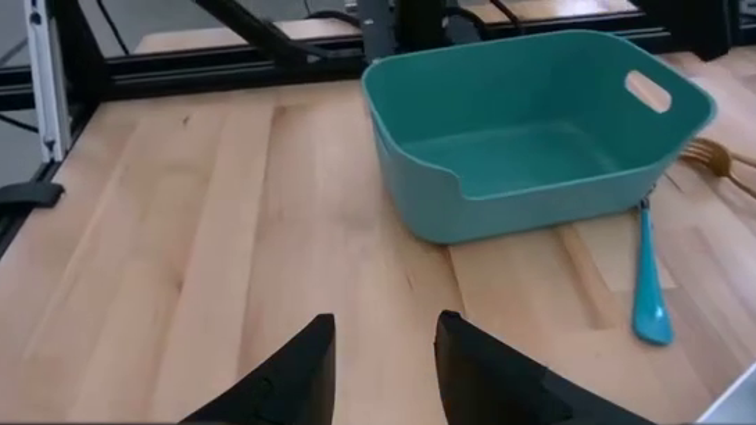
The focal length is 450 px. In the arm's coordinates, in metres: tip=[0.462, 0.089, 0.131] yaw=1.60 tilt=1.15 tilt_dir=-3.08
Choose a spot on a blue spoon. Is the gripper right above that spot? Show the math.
Blue spoon: pixel (647, 285)
Going straight down, the gripper lands: below the picture
Error right in the picture ~ 0.164 m
Error up in the picture ~ 0.117 m
Picture right, in the arm's axes = (cos(yaw), sin(yaw)) = (cos(1.60), sin(1.60)) = (-0.029, 1.000)
Picture up, in the arm's axes = (-sin(yaw), cos(yaw)) = (-1.000, -0.029)
Move = error right * picture right + error up * picture up = 0.164 * (-0.029, 1.000) + 0.117 * (-1.000, -0.029) = (-0.122, 0.161) m
Target = tip + move = (0.462, 0.089) + (-0.122, 0.161) = (0.340, 0.250) m
Distance to move = sqrt((-0.122)**2 + 0.161**2) = 0.202 m
Lined up (within 0.02 m)? 0.202 >= 0.02, so no
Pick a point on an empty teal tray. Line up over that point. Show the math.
Empty teal tray: pixel (538, 125)
Going straight down, the gripper lands: below the picture
Error right in the picture ~ 0.148 m
Error up in the picture ~ 0.292 m
Picture right, in the arm's axes = (cos(yaw), sin(yaw)) = (cos(1.60), sin(1.60)) = (-0.029, 1.000)
Picture up, in the arm's axes = (-sin(yaw), cos(yaw)) = (-1.000, -0.029)
Move = error right * picture right + error up * picture up = 0.148 * (-0.029, 1.000) + 0.292 * (-1.000, -0.029) = (-0.296, 0.140) m
Target = tip + move = (0.462, 0.089) + (-0.296, 0.140) = (0.166, 0.229) m
Distance to move = sqrt((-0.296)**2 + 0.140**2) = 0.327 m
Lined up before the move (within 0.02 m)? 0.327 >= 0.02, so no
